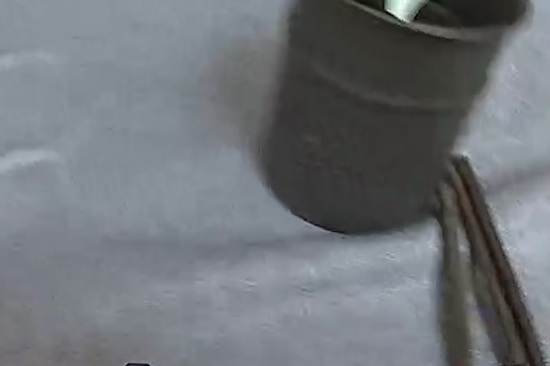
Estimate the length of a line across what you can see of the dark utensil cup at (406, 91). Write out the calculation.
Actual size ≈ 6.1 cm
Endpoints: (280, 73), (475, 102)
Size in the image = √((475 - 280)² + (102 - 73)²) = 197 px
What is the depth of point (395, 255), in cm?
23.3
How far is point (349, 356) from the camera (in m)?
0.204
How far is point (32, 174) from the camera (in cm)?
22.2
